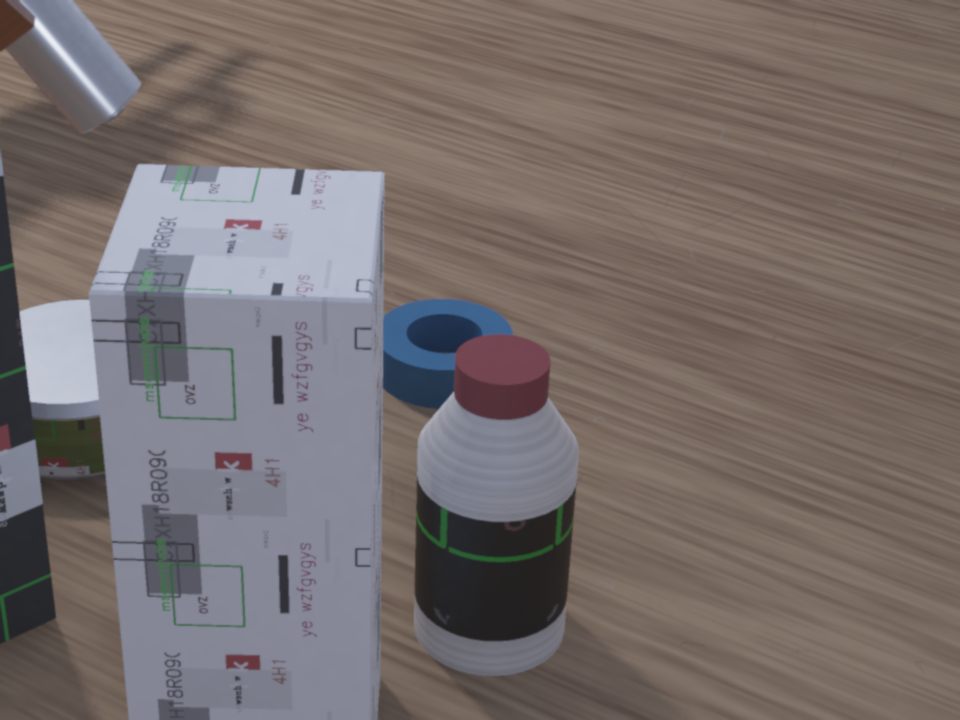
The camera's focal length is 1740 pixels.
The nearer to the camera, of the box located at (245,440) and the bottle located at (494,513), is the box.
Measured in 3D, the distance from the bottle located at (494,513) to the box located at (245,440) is 12.5 centimetres.
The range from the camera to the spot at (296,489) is 44.9 centimetres.
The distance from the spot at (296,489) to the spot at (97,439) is 22.6 centimetres.
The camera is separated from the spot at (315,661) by 48.1 centimetres.
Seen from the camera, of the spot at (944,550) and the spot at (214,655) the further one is the spot at (944,550).
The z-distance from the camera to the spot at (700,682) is 58.2 centimetres.
